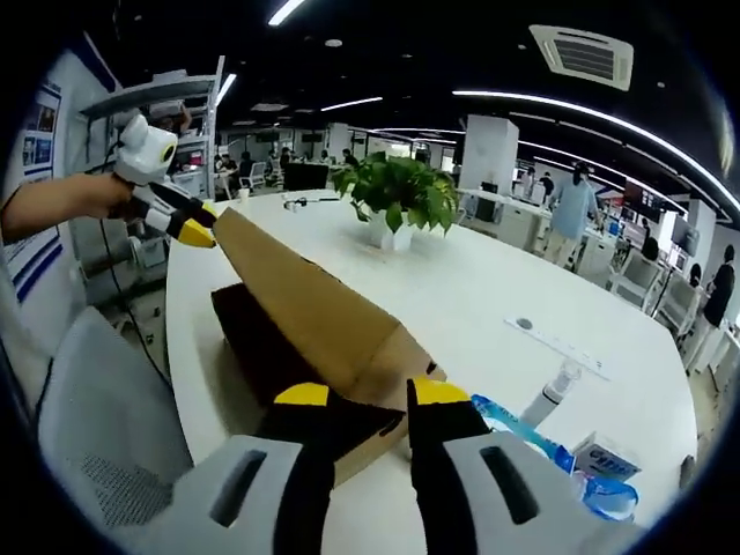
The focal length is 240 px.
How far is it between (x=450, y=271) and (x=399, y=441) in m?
0.50

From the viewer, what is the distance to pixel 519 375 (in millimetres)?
317

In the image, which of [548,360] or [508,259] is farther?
[508,259]

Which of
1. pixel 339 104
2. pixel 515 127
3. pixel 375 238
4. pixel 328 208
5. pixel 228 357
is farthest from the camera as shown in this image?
pixel 339 104

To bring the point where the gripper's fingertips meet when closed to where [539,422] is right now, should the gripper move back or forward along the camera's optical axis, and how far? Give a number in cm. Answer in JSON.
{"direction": "forward", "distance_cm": 6.6}

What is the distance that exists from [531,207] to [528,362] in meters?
3.33

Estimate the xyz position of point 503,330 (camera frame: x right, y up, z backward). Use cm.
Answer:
(26.1, -11.3, -42.3)

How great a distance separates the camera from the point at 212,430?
0.20 metres

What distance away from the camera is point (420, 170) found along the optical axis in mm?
603

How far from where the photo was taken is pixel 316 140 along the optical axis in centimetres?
610.1

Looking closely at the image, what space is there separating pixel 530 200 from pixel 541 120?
6.069ft

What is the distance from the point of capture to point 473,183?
4.87 m

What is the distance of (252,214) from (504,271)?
107.9 centimetres

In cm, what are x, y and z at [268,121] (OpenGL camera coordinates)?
(-282.7, 416.8, -534.1)

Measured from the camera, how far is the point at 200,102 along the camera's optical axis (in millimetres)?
2157

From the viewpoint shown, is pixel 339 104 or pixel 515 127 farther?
pixel 339 104

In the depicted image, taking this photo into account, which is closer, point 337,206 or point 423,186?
point 423,186

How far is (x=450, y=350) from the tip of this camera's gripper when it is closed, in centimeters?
28.0

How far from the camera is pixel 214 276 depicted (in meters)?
0.51

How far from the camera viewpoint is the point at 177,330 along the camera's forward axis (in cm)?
32.8

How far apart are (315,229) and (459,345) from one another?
26.25 inches

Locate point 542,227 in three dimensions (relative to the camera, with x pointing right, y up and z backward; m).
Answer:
(2.443, 0.657, -2.812)

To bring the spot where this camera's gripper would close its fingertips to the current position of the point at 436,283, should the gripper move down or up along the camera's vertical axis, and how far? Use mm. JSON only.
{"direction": "up", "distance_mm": 30}

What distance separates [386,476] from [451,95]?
544.5 cm

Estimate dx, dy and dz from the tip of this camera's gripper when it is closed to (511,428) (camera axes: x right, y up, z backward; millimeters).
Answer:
(149, -122, -74)

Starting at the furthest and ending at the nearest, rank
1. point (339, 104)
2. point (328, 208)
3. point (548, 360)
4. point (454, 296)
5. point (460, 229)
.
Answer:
point (339, 104), point (328, 208), point (460, 229), point (454, 296), point (548, 360)

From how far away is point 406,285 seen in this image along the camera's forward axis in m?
0.56
